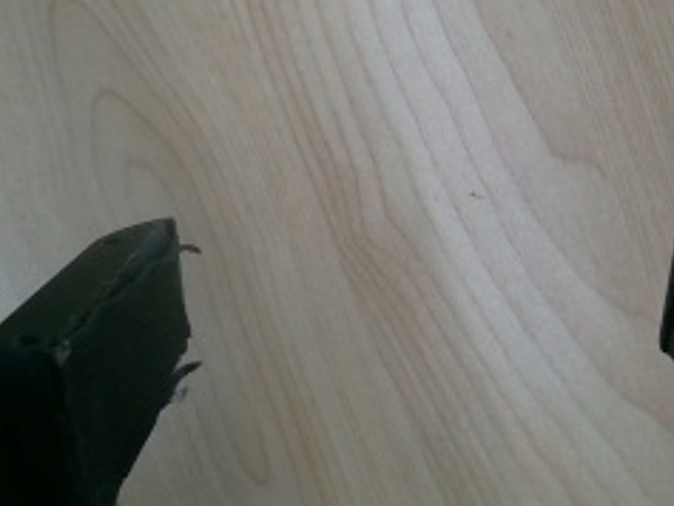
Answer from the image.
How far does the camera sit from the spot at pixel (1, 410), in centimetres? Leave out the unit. 6.8
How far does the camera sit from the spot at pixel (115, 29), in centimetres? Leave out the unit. 17.6
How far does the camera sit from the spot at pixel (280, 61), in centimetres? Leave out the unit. 17.7
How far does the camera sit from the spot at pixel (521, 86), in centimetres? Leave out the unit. 17.9
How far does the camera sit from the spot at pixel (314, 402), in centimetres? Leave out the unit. 18.9
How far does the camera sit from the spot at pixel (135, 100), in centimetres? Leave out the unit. 17.8
